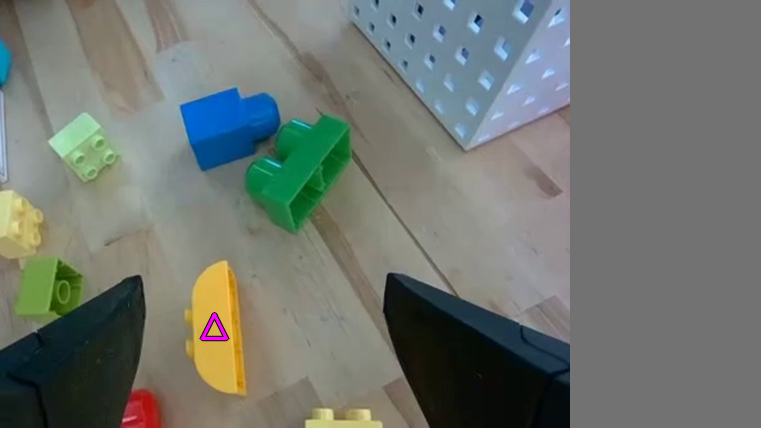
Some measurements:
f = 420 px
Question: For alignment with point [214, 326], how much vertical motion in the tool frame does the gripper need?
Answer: Down 5.9 centimeters

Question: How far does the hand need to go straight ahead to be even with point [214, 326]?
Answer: 7.5 centimeters

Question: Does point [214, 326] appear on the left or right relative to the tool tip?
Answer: Left

